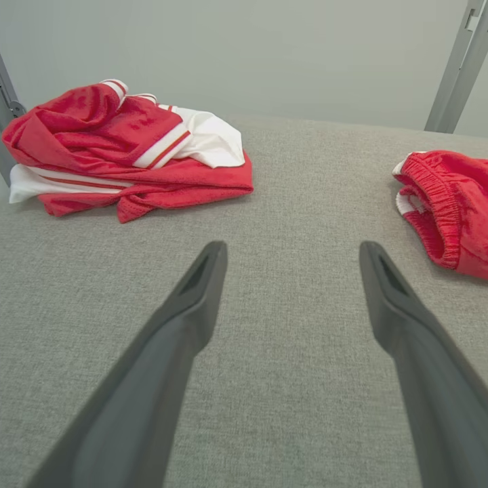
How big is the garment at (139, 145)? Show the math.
Physical span ≈ 20.1 cm
Edges: (11, 174), (229, 125)
Span in the image = √((229 − 11)² + (174 − 125)²) = 223 px
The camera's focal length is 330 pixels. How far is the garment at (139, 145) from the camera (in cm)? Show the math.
Depth = focal length × physical span ÷ span in the image = 330 × 20.1 ÷ 223 = 29.7 cm
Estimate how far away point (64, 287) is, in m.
0.228
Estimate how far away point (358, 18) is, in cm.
64.3
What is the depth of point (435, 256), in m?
0.251
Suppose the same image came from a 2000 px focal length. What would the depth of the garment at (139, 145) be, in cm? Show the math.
Depth = focal length × physical span ÷ span in the image = 2000 × 20.1 ÷ 223 = 180.3 cm
